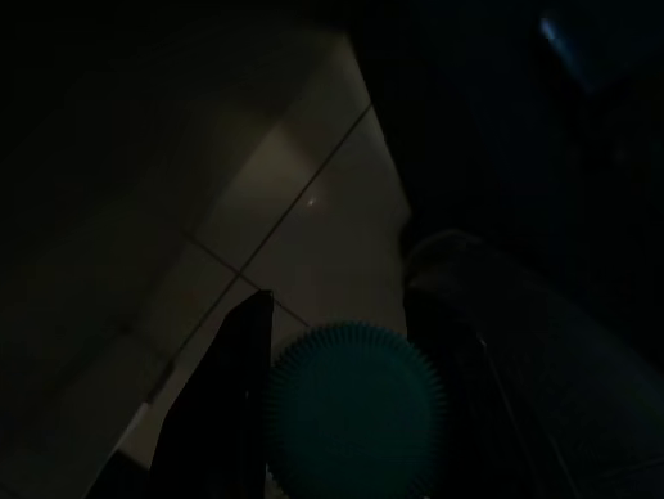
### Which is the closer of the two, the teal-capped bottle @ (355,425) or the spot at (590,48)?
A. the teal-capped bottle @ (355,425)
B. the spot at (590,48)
A

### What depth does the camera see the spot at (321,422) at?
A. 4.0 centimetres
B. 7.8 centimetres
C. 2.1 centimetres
B

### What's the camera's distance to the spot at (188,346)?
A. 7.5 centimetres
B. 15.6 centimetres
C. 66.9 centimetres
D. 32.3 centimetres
C

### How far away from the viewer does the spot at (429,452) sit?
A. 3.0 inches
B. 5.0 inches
A

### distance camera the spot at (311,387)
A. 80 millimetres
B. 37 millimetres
A

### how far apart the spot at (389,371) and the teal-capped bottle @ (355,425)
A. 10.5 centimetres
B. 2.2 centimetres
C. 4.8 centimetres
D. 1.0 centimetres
D

